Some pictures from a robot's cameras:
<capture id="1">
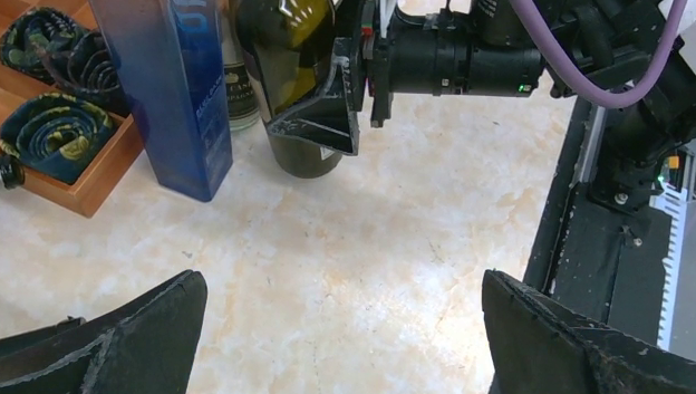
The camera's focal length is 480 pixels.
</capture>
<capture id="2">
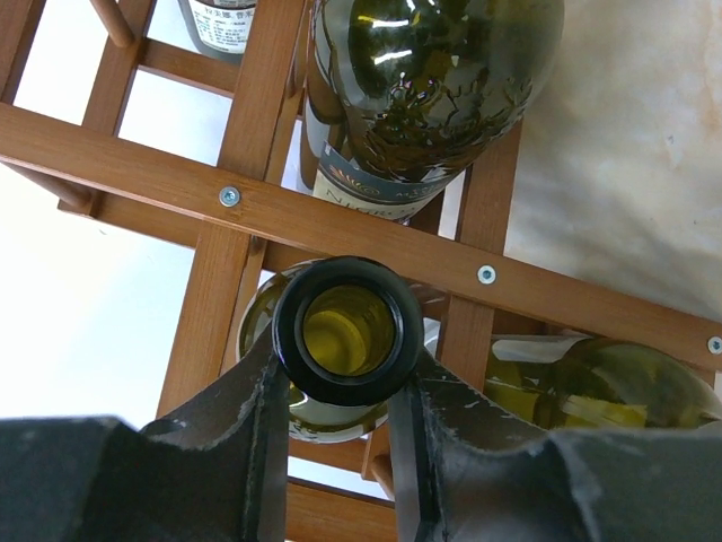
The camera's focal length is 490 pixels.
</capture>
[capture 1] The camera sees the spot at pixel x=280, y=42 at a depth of 33.2 centimeters.
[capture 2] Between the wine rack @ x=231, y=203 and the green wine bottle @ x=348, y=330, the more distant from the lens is the wine rack.
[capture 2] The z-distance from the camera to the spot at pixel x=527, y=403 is 19.1 centimeters.
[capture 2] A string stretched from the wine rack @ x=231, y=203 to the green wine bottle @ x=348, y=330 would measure 8.3 centimeters.
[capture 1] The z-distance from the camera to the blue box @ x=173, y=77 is 33.0 centimeters.
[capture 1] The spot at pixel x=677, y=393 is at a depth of 6.2 centimeters.
